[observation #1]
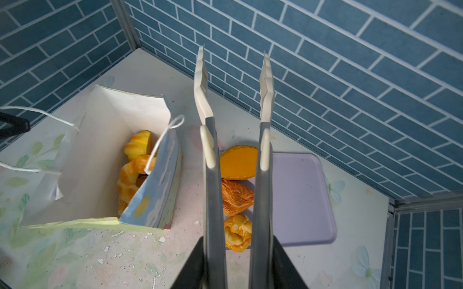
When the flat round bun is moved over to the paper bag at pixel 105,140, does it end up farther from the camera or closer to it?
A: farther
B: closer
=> B
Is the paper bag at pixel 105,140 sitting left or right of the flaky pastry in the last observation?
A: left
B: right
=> A
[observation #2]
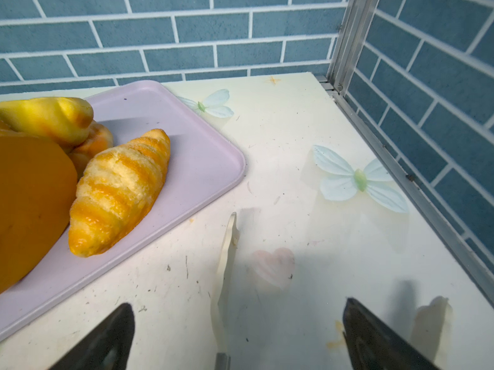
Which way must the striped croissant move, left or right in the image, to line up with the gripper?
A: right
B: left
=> A
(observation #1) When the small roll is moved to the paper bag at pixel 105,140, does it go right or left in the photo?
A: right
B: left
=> B
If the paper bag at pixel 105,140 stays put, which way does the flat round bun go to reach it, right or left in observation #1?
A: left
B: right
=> A
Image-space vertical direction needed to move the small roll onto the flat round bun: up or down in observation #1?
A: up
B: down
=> A
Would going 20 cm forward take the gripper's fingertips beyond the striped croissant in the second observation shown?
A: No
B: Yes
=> B
